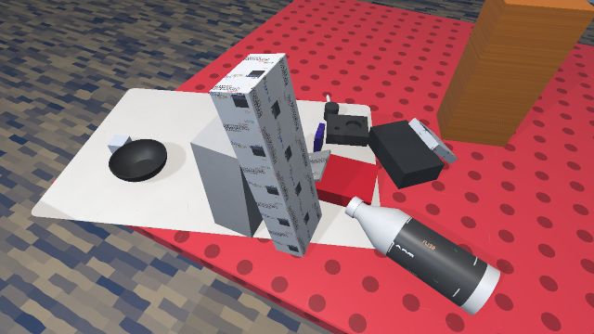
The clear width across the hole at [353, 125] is 3 centimetres.
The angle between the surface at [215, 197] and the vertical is 0 degrees.
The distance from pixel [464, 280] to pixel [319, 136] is 30 centimetres.
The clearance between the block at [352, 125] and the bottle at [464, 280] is 15 centimetres.
